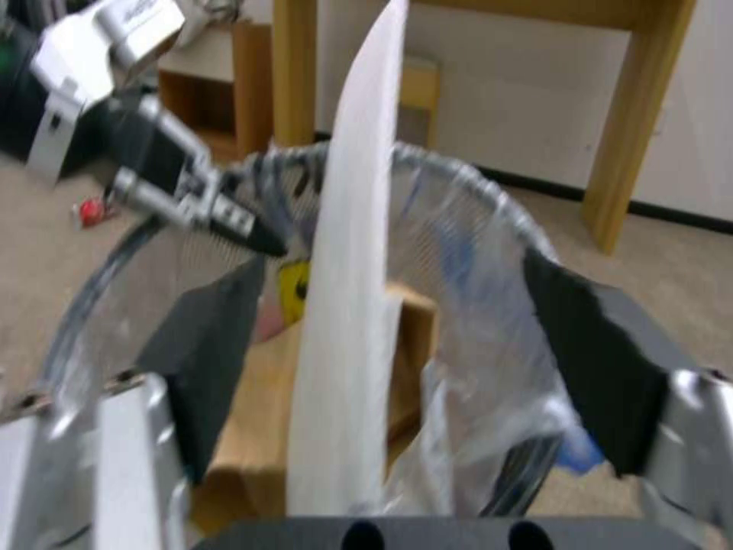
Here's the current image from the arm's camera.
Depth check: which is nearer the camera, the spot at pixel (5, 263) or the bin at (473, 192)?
Closer: the bin at (473, 192)
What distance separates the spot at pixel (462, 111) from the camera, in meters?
1.793 meters from the camera.
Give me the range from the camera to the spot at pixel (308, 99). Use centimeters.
Somewhere near 170.3 centimeters.
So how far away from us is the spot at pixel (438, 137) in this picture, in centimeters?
Somewhere near 186.1 centimeters.
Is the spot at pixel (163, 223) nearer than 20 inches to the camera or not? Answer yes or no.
yes
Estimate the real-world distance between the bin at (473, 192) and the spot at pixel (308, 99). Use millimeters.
roughly 1611 millimeters
